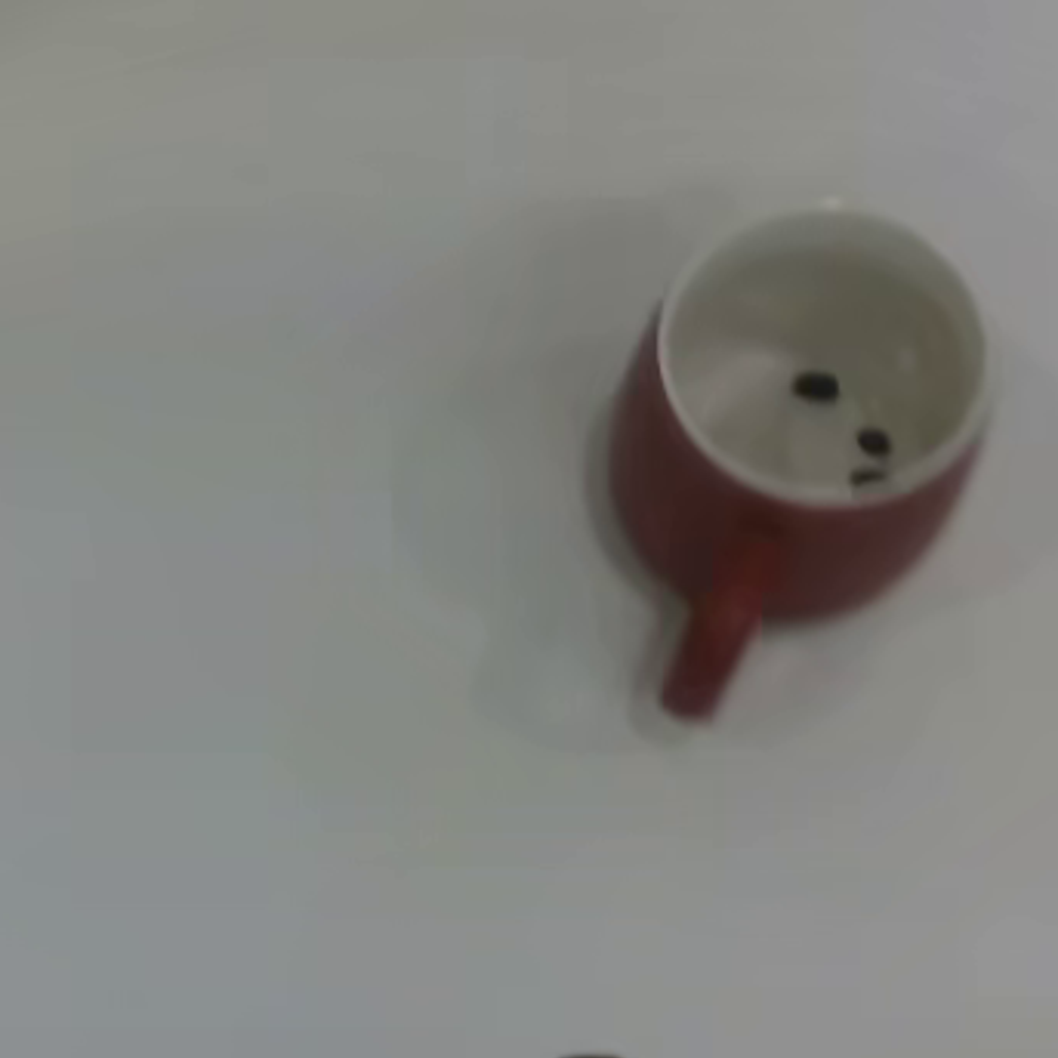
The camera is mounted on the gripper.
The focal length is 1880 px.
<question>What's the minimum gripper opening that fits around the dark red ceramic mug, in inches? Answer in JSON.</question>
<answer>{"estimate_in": 4.0}</answer>
